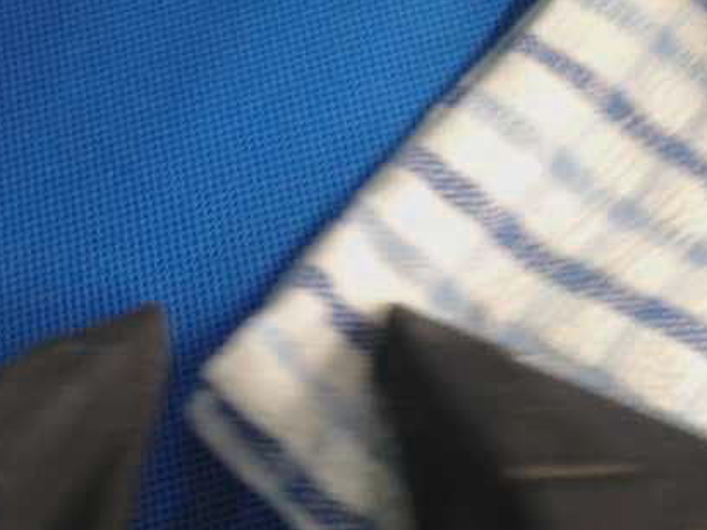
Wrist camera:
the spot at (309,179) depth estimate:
7.0 inches
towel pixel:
(622,198)
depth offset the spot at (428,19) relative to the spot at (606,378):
1.0 inches
